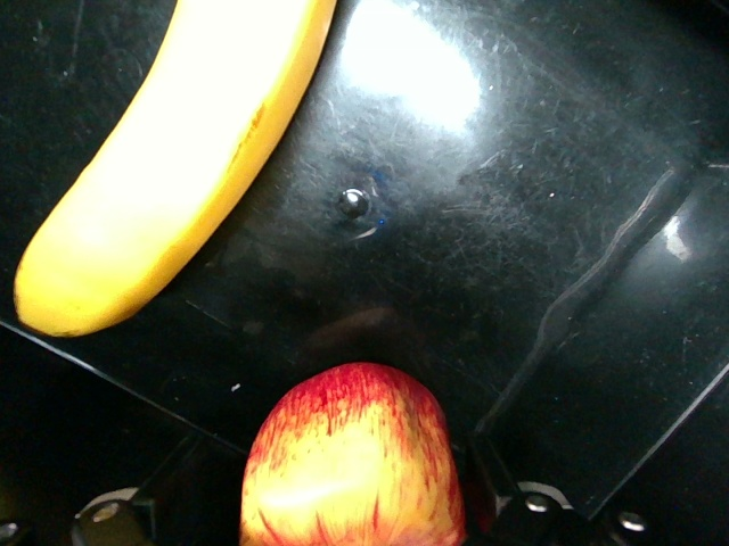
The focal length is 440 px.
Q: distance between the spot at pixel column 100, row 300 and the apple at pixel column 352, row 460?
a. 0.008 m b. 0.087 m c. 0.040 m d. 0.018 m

b

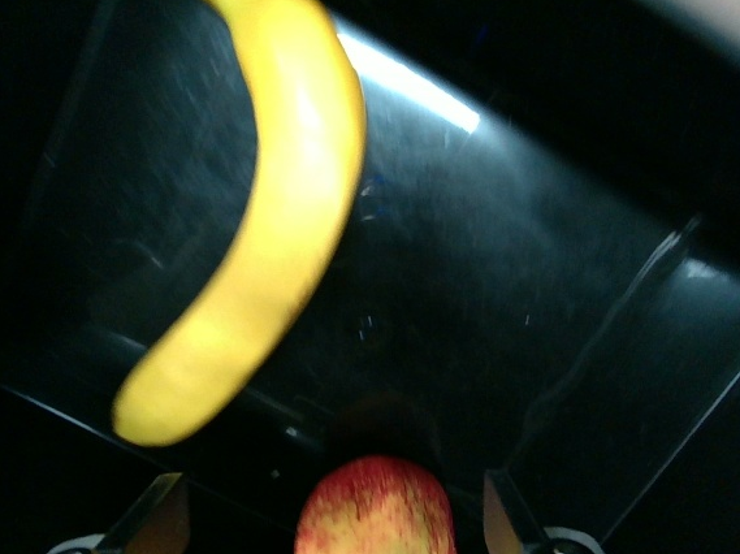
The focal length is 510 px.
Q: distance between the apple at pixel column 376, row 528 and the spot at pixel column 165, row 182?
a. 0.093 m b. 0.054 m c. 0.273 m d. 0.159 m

d

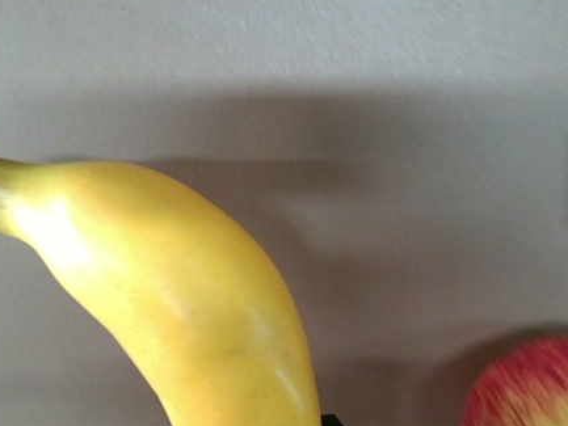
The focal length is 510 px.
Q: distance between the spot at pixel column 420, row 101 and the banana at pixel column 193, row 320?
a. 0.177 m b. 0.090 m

b

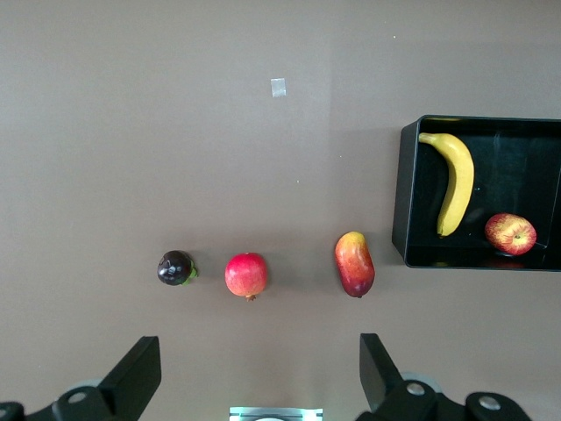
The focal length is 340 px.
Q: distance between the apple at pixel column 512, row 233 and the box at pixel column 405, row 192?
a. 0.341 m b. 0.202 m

b

